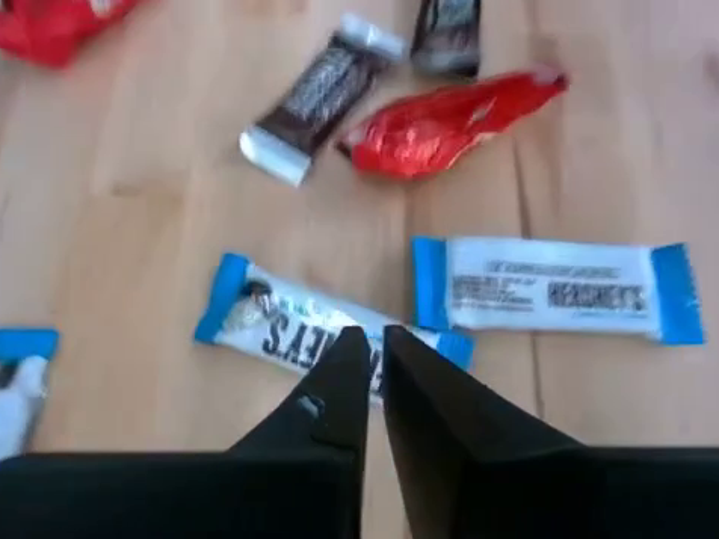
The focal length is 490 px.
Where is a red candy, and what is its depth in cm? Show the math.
Location: (416, 136)
Opposite edges: (347, 154), (549, 101)
Size in the image = √((549 − 347)² + (154 − 101)²) = 209 px
Real size ≈ 7.5 cm
Depth = focal length × real size ÷ size in the image = 490 × 7.5 ÷ 209 = 17.6 cm
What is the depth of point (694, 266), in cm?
17.2
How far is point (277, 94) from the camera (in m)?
0.212
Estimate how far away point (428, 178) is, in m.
0.192
